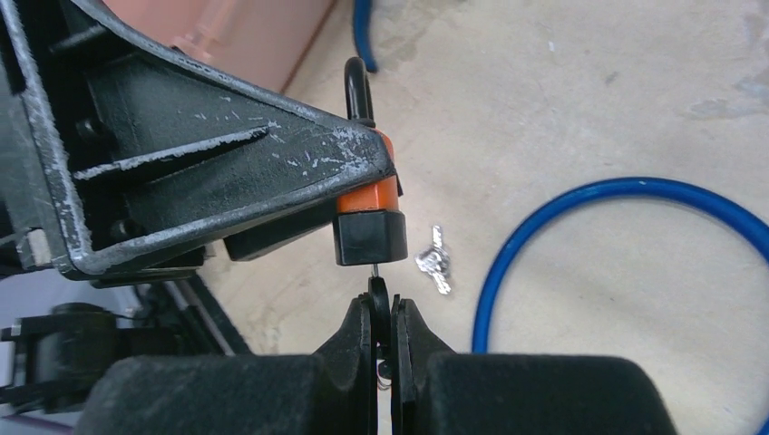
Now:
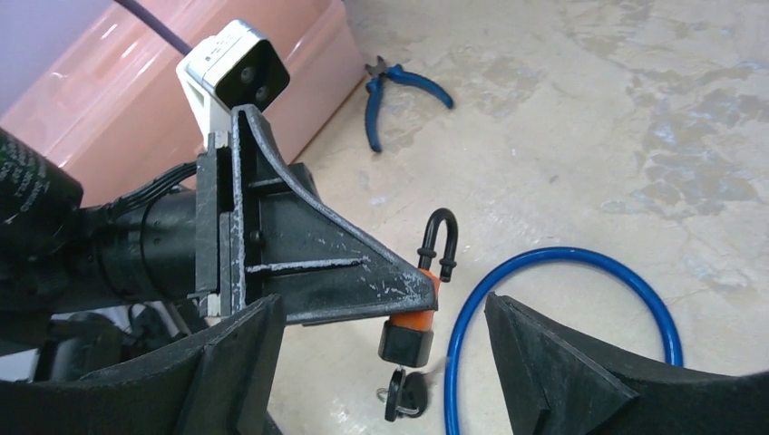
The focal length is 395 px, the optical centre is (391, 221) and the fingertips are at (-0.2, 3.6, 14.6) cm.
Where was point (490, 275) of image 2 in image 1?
[525, 222]
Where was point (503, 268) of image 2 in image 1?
[543, 212]
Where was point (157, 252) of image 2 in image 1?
out of view
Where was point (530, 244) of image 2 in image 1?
[579, 176]
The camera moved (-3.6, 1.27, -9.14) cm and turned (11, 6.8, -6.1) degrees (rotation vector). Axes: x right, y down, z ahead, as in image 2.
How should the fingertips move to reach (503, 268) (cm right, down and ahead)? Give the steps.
Match in image 1: (543, 212)
Lens distortion: small
Corrected for the turn = (543, 212) rotated by (-11, -6.8, 6.1) degrees = (490, 301)
Parallax in y = 301 − 268 = 33 px
Pixels from centre = 301 − 221 = 80 px
Depth = (focal length × move down − pixels from centre × move ahead) / parallax = (395 × 1.27 − 80 × (-9.14)) / 33 = (501.65 − (-731.2)) / 33 = 1232.85 / 33 = 37.4 cm
Right of the camera = (x − centre x) × depth / focal length = (503 − 391) × 37.4 / 395 = 10.6 cm
Down from the camera = (y − centre y) × depth / focal length = (268 − 221) × 37.4 / 395 = 4.5 cm
From the fingertips = (right, down, depth) − fingertips = (10.6, 4.5, 37.4) − (-0.2, 3.6, 14.6) = (10.8, 0.9, 22.8) cm
Is that point where the fingertips would close? no
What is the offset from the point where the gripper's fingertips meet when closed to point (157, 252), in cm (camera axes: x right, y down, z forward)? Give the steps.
Match in image 1: out of view, so can't triangulate
Depth ≈ 18.6 cm
Right of the camera = (x − centre x) × depth / focal length = (157 − 391) × 18.6 / 395 = -11.0 cm
Down from the camera = (y − centre y) × depth / focal length = (252 − 221) × 18.6 / 395 = 1.5 cm
From the fingertips = (right, down, depth) − fingertips = (-11.0, 1.5, 18.6) − (-0.2, 3.6, 14.6) = (-10.8, -2.1, 4.0) cm
Is that point where the fingertips would close? no
